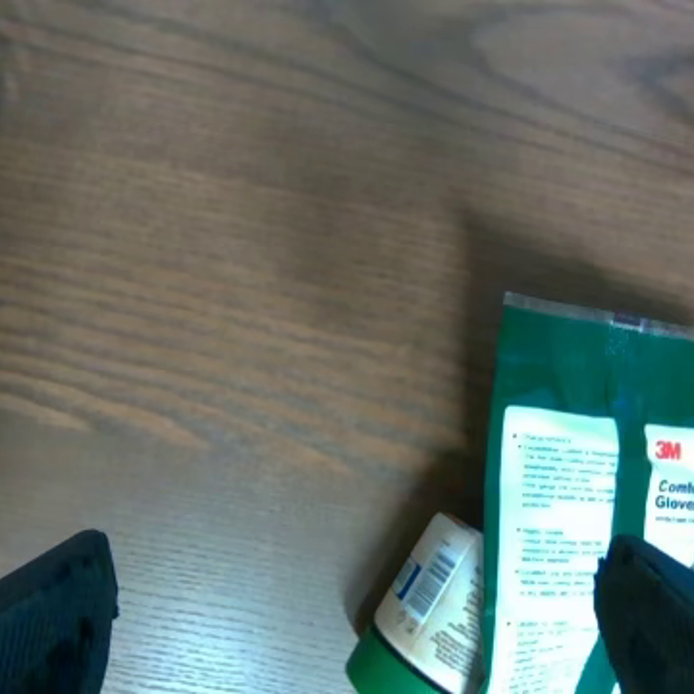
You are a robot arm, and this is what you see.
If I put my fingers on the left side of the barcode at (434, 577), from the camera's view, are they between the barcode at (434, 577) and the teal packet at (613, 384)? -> No
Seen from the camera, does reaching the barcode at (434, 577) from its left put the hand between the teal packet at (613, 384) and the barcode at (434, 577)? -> No
